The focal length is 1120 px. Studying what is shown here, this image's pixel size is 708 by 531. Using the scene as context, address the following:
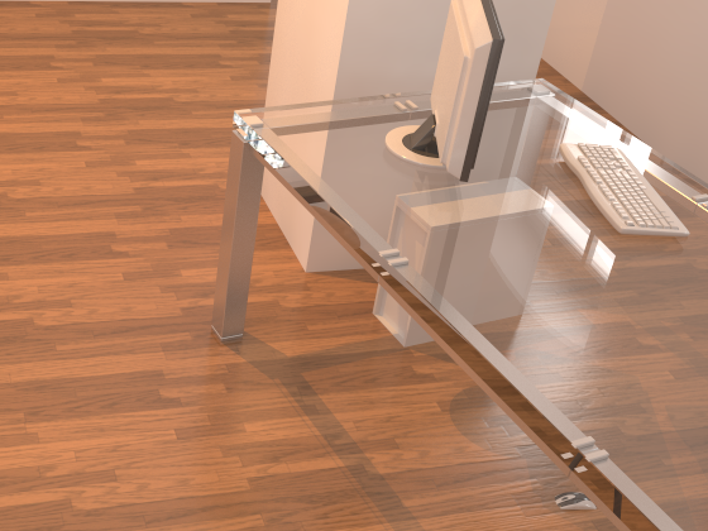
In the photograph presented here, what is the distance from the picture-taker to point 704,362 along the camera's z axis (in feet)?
7.88

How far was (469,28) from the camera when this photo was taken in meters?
2.80

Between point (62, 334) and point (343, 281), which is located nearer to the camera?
point (62, 334)

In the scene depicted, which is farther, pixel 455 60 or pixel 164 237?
pixel 164 237

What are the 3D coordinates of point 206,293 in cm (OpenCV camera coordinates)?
(-48, 9, 366)

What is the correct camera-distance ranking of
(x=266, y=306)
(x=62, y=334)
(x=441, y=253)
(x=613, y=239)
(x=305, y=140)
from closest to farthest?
(x=441, y=253), (x=613, y=239), (x=305, y=140), (x=62, y=334), (x=266, y=306)

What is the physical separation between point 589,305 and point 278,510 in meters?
0.96

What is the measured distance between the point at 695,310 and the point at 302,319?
4.60ft

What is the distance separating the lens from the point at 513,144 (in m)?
3.19

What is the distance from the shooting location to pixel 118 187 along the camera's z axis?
4.17 meters

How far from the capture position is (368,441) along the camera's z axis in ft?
10.4

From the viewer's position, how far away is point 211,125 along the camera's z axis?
4741 millimetres

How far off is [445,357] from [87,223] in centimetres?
135

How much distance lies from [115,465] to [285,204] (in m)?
1.40

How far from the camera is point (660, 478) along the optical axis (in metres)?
2.05

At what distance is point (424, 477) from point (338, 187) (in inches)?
33.4

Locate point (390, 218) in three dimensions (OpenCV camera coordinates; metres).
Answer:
(0.08, -0.11, 2.72)

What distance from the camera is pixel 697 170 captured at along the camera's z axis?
4.93 metres

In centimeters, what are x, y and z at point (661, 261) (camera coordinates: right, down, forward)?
(73, -1, 274)

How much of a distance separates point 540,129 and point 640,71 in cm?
215

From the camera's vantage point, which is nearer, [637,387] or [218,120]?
[637,387]

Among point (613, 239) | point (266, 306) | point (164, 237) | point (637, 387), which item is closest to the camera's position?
point (637, 387)

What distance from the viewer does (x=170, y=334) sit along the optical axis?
3439 mm
